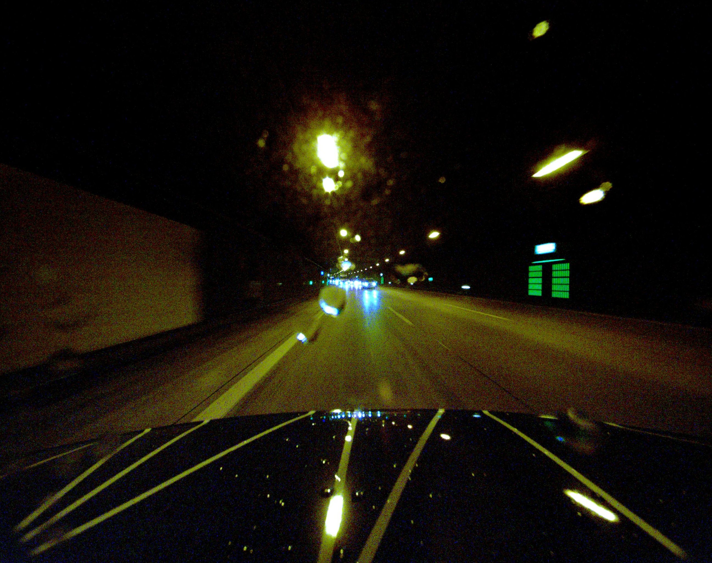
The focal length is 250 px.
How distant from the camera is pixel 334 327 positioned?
9.03 metres

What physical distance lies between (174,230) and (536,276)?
57.4 ft

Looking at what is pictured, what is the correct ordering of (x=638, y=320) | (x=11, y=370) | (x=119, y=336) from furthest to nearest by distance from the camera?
(x=638, y=320) → (x=119, y=336) → (x=11, y=370)

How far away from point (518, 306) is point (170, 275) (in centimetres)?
1496

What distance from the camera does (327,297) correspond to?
25499 millimetres

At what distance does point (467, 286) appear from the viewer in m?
23.4

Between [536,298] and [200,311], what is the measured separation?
669 inches

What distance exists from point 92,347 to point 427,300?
17.0 m

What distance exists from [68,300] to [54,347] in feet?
2.81

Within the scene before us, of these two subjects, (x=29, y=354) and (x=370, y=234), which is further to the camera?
(x=370, y=234)

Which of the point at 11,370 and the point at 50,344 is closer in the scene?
the point at 11,370

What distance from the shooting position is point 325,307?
634 inches

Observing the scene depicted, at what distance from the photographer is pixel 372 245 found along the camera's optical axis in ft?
81.1

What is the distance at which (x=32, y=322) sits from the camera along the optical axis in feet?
13.8

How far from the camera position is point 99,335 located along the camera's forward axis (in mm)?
5307

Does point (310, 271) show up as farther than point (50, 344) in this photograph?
Yes

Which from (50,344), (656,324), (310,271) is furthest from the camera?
(310,271)

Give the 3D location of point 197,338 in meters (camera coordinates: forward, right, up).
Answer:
(7.42, -4.75, -1.61)

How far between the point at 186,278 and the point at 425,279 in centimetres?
3244

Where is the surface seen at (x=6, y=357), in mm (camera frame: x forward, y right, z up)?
(3906, -5486, -1147)

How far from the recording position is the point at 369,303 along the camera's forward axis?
17.9 metres

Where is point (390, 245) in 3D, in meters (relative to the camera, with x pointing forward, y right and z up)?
(24.53, 3.27, 3.83)

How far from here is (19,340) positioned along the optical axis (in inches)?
160
